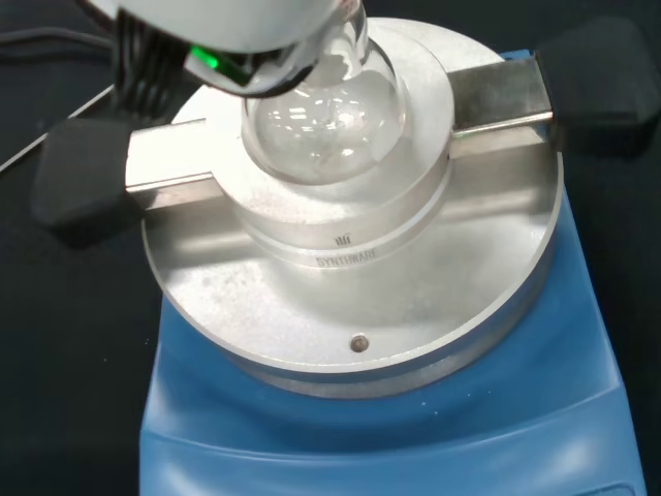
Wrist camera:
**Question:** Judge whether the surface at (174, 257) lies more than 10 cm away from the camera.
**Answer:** yep

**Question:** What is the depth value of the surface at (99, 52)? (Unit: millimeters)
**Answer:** 399

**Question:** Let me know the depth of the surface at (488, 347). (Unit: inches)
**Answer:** 8.2

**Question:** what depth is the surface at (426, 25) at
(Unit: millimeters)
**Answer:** 237

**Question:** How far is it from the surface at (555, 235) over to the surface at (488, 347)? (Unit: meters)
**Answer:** 0.045

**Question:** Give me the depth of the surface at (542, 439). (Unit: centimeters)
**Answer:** 19.6

